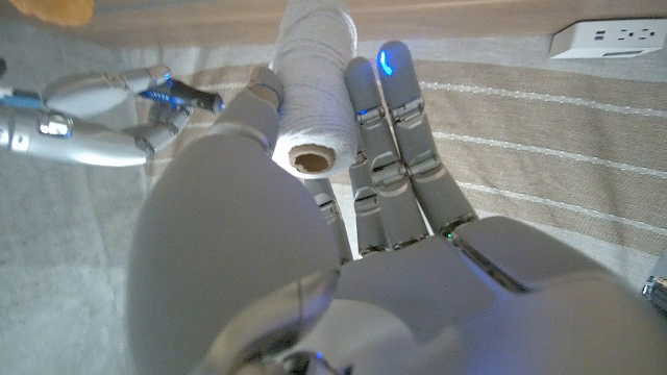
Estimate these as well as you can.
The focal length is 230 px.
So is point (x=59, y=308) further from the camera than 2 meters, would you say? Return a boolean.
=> false
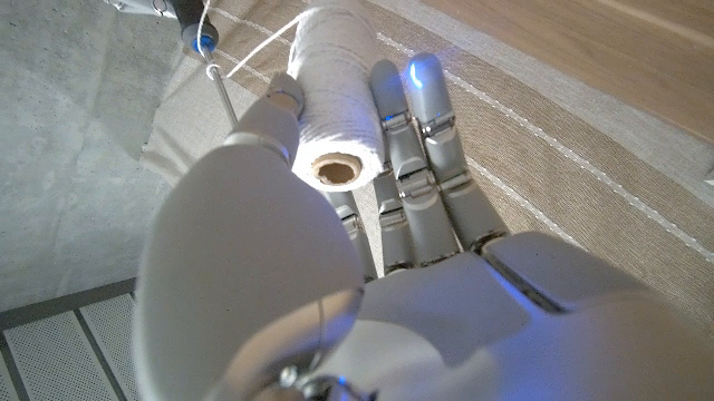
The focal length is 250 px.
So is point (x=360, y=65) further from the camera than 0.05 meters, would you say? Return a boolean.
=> true
